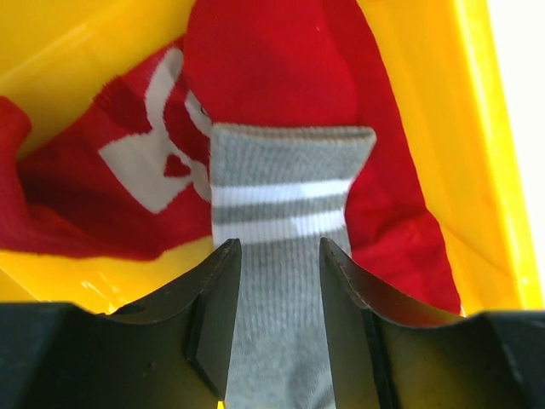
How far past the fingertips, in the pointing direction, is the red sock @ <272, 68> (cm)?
4.4 centimeters
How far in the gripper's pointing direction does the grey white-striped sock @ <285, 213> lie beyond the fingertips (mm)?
14 millimeters
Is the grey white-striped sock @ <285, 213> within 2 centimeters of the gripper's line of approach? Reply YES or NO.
YES
